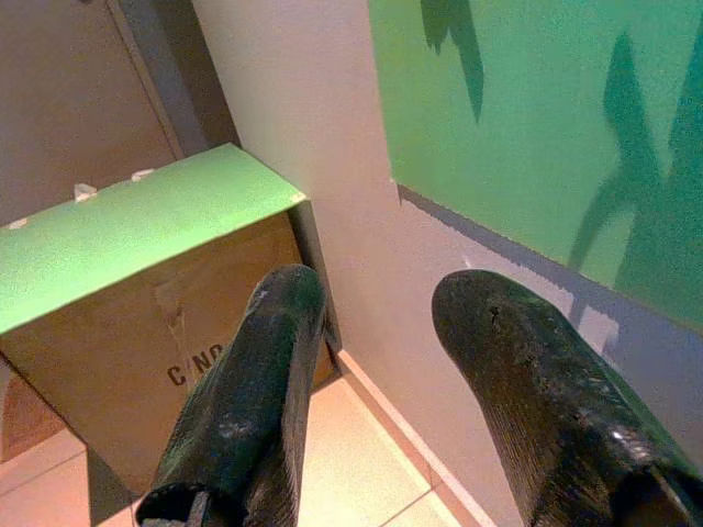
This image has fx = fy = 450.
<question>Okay, the point at (x=547, y=74) versus the cardboard box at (x=143, y=296): which one's closer to the camera?
Options: the cardboard box at (x=143, y=296) | the point at (x=547, y=74)</question>
<answer>the point at (x=547, y=74)</answer>
